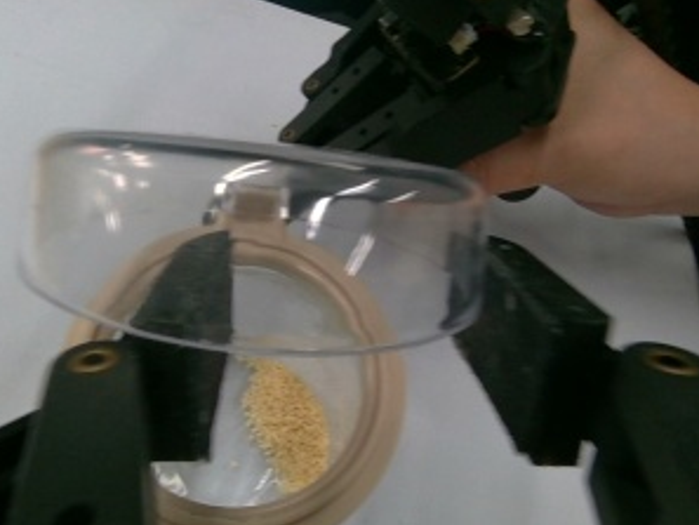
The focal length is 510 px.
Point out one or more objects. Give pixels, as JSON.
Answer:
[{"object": "clear lid", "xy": [250, 248]}]

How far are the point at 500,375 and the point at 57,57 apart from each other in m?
0.298

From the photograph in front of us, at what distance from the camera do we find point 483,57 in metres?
0.155

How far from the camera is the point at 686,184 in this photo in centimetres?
19.2

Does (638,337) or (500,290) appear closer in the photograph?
(500,290)

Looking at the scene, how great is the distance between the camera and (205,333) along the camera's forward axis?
7.2 cm

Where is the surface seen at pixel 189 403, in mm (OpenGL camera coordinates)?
(-24, -22, -76)

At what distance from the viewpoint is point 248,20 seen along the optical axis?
329 millimetres

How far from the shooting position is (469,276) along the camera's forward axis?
0.086 m

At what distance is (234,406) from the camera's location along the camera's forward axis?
20.1 cm

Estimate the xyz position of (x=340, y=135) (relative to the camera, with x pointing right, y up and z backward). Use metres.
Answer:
(-0.004, 0.045, -0.183)

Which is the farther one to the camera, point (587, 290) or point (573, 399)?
point (587, 290)

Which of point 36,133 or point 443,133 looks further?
point 36,133

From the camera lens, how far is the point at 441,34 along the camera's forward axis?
14.8 cm

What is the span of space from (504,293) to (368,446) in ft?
0.165

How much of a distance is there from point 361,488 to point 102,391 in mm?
67

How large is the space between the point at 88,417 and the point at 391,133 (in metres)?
0.132

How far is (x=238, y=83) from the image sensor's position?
11.61 inches
